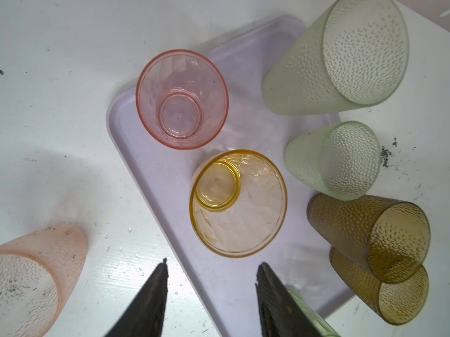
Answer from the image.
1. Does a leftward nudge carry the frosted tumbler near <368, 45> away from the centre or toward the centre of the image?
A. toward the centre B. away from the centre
A
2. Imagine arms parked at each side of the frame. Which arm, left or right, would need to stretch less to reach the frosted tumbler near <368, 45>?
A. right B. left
A
